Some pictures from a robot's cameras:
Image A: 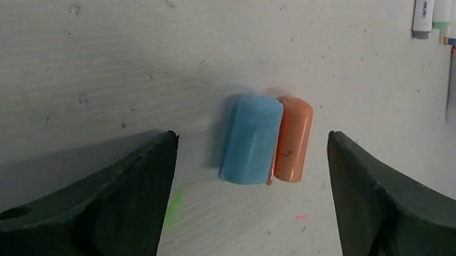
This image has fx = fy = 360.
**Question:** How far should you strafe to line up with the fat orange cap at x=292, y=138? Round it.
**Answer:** Right by 2 cm.

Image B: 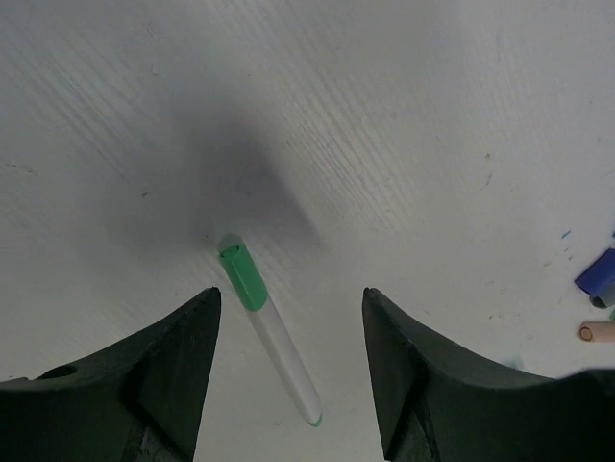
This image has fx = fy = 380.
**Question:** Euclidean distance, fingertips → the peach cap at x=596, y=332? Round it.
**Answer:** 22 cm.

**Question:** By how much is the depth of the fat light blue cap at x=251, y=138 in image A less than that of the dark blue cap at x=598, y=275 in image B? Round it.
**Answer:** 6 cm.

